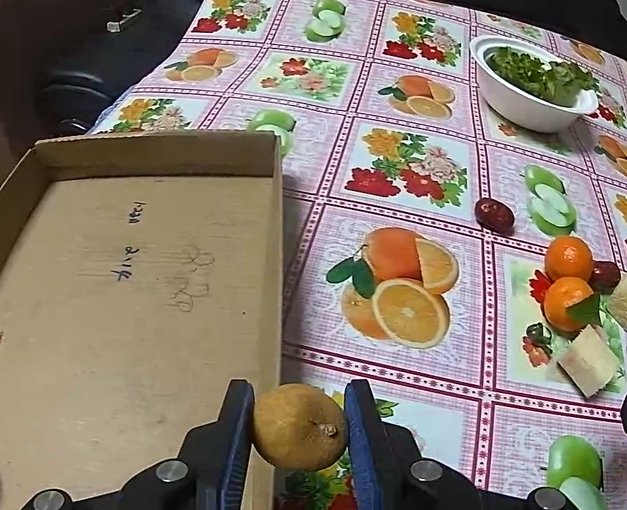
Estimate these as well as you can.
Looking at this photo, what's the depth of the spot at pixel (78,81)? 42.1 inches
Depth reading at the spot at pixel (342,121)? 14.5 inches
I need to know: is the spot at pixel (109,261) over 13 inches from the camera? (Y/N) N
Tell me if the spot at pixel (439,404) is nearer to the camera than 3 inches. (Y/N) N
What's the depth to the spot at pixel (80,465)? 6.3 inches
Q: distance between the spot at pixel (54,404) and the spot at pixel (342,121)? 12.7 inches
